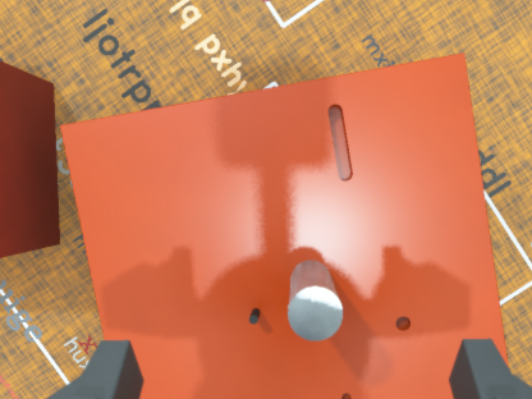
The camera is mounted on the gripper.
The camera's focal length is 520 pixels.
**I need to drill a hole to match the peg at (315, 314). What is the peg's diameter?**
2 cm

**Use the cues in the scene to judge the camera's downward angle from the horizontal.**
86 degrees

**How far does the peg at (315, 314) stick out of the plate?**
7 cm

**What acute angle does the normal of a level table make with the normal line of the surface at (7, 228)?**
90 degrees

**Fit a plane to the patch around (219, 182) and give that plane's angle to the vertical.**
90 degrees

